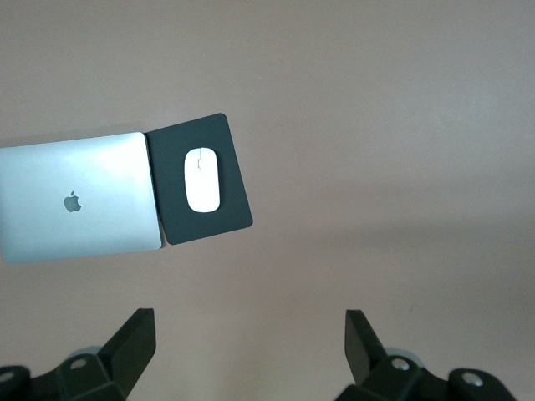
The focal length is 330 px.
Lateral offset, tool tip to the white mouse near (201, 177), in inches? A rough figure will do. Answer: My estimate is 4in left.
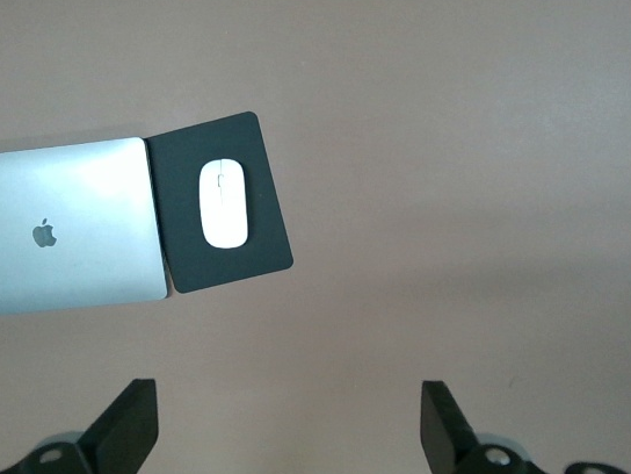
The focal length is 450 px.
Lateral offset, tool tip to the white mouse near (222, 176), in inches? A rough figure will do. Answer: My estimate is 4in left.
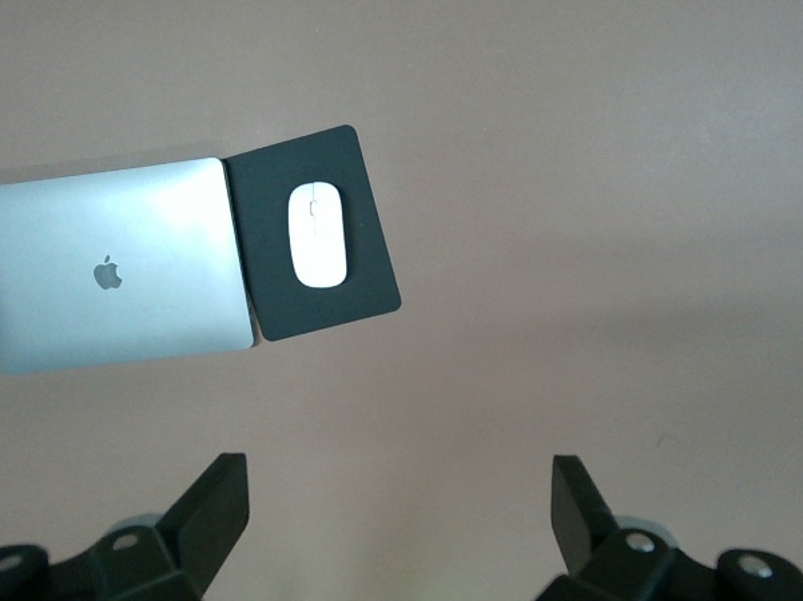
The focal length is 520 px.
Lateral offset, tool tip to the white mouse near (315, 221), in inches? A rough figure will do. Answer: My estimate is 4in left.
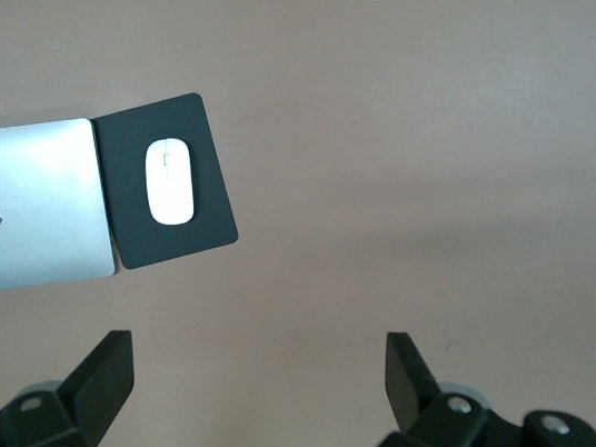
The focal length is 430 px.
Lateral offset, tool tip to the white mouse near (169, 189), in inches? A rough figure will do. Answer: My estimate is 6in left.
